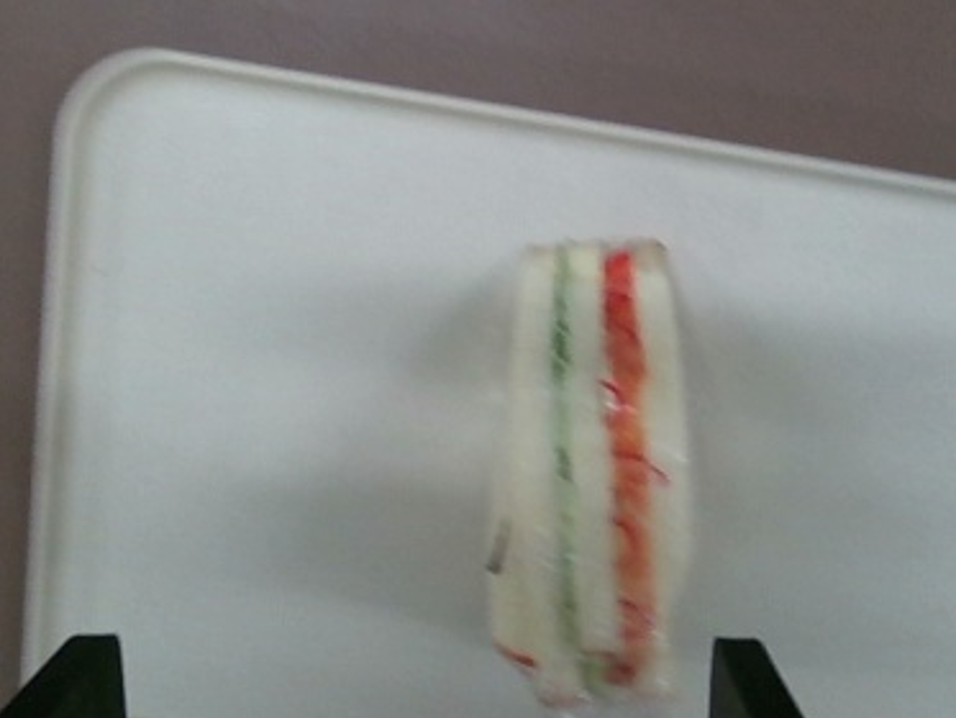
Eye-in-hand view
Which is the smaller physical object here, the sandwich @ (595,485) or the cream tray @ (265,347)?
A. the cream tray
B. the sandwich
B
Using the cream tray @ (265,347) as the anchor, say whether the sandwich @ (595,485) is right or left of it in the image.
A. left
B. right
B
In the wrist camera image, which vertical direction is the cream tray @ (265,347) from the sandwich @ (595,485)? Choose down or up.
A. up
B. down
A
